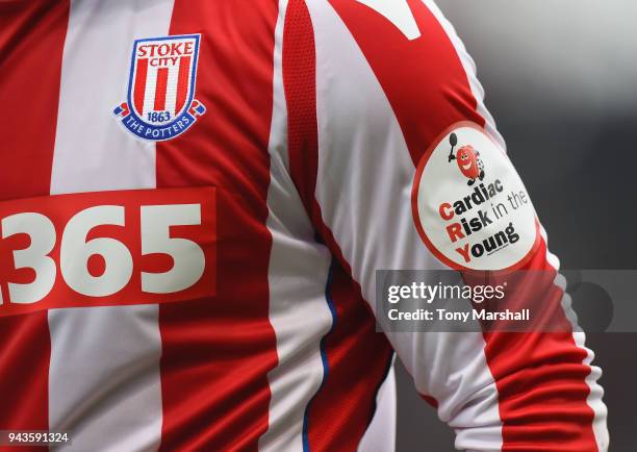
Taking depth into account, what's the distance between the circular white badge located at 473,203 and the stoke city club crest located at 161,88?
about 23.4 centimeters

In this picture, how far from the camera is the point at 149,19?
about 95.3 centimeters

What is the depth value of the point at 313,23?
about 92.0 centimeters

